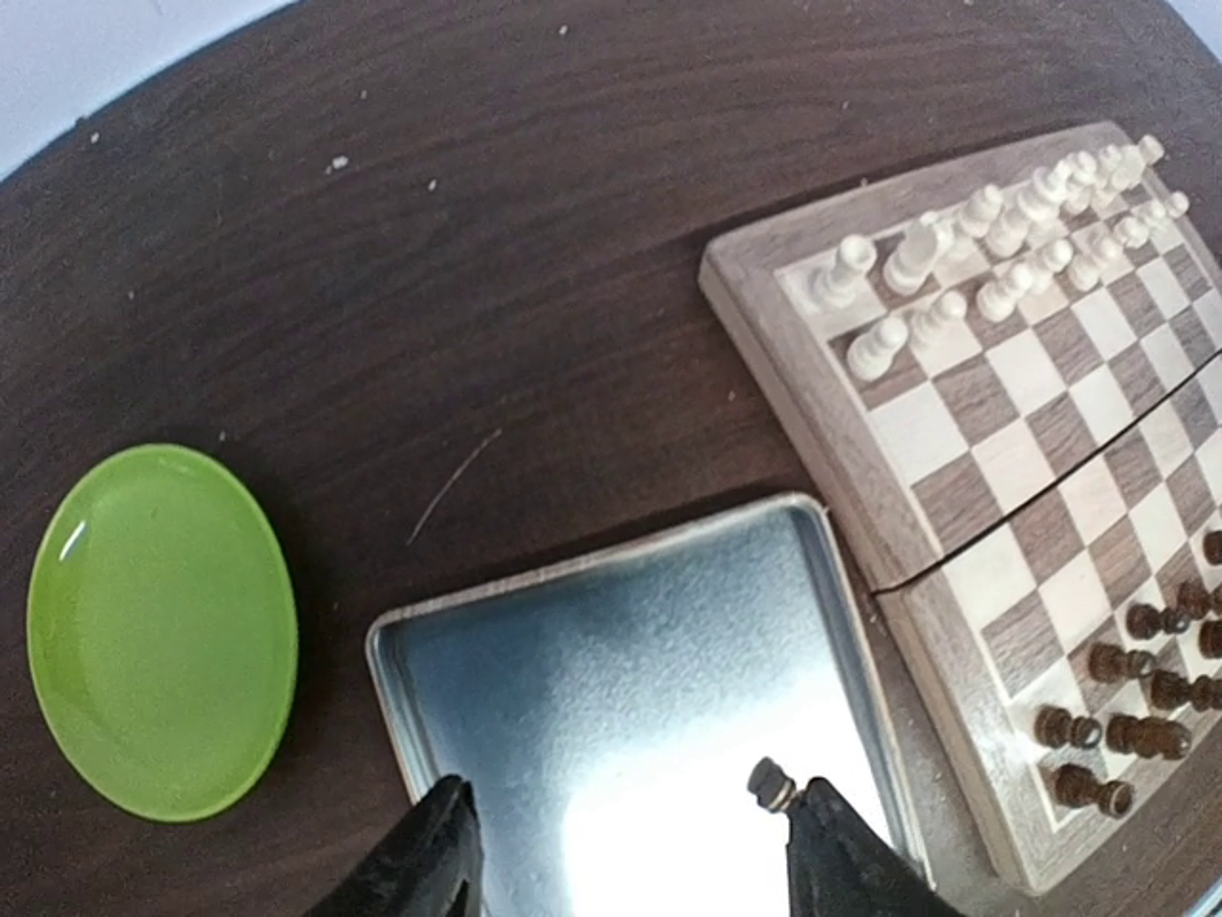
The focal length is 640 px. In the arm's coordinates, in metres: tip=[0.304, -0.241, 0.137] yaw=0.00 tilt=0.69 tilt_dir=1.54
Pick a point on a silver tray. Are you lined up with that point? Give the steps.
Silver tray: pixel (573, 650)
Going straight down, the gripper lands at: (624, 721)
Gap right in the image ≈ -0.018 m
Gap up in the image ≈ 0.025 m
Image right, in the arm's axes = (cos(yaw), sin(yaw)) = (cos(0.00), sin(0.00)) = (1.000, 0.000)
Image up, in the arm's axes = (-sin(yaw), cos(yaw)) = (0.000, 1.000)
Move = gap right * image right + gap up * image up = -0.018 * (1.000, 0.000) + 0.025 * (0.000, 1.000) = (-0.018, 0.025) m
Goal = tip + move = (0.304, -0.241) + (-0.018, 0.025) = (0.286, -0.216) m
Distance to move = sqrt((-0.018)^2 + 0.025^2) = 0.031 m
Lined up (within 0.02 m)? 0.031 >= 0.02, so no
